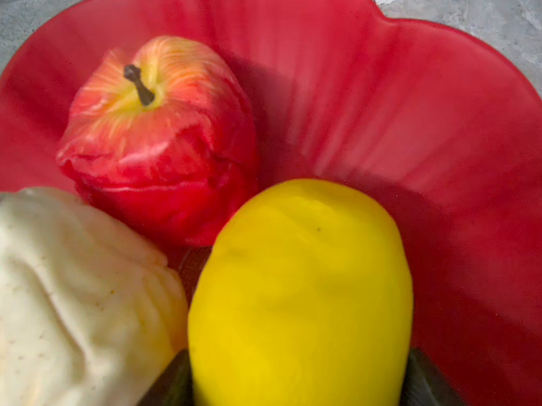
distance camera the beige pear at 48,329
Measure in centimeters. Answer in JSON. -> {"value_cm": 9.3}
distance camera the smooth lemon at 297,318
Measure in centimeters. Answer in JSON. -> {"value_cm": 7.9}
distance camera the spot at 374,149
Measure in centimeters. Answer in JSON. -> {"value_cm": 16.1}
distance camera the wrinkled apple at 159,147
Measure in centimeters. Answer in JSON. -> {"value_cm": 10.9}
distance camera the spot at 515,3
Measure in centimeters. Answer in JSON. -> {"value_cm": 19.5}
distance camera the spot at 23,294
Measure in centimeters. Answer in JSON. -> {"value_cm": 9.0}
